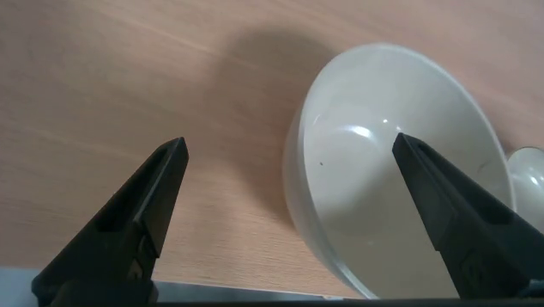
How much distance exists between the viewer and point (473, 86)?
279mm

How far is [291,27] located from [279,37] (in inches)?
0.49

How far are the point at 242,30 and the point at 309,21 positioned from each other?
5.1 cm

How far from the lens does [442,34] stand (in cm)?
27.9

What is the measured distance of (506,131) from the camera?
0.284m

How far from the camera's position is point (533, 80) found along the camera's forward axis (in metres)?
0.352

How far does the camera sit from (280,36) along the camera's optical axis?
0.203 m

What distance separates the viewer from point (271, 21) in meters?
0.202

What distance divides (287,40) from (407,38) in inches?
4.67

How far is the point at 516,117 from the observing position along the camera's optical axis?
30.2 cm

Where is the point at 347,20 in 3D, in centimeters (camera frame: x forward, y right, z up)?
(21.7, 5.9, 10.3)

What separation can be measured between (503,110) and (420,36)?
0.127m

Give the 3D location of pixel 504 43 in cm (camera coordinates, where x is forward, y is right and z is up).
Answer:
(34.3, 28.7, 13.5)

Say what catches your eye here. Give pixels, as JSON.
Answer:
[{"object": "bowl", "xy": [392, 171]}]

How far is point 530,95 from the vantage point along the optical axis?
13.27 inches
